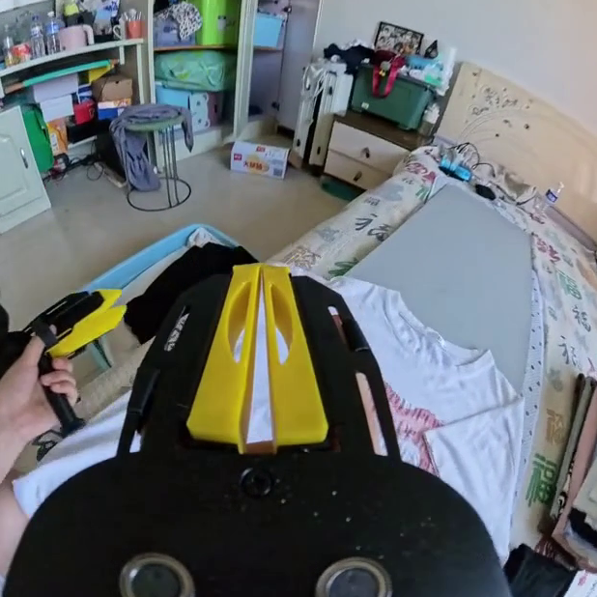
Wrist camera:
- If I'm looking through this camera, how far away is the spot at pixel (x=362, y=115)?
- Depth: 2.44 m.
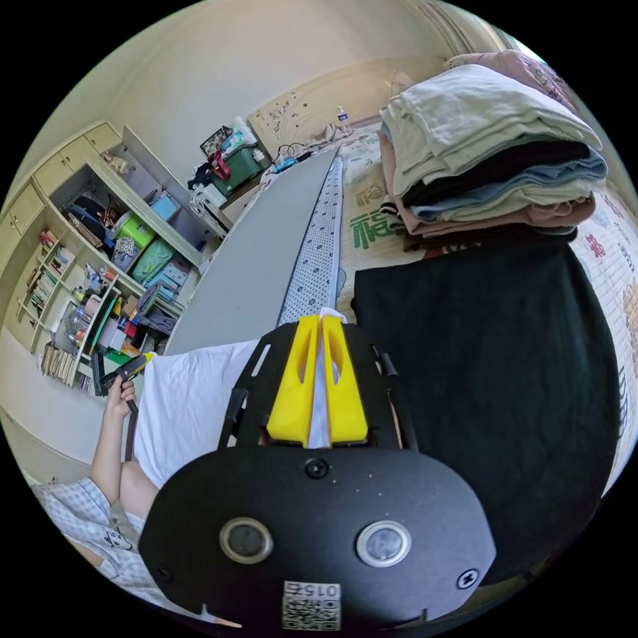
- If I'm looking through this camera, how far away is the spot at pixel (x=159, y=223)?
- Depth: 2.53 m.
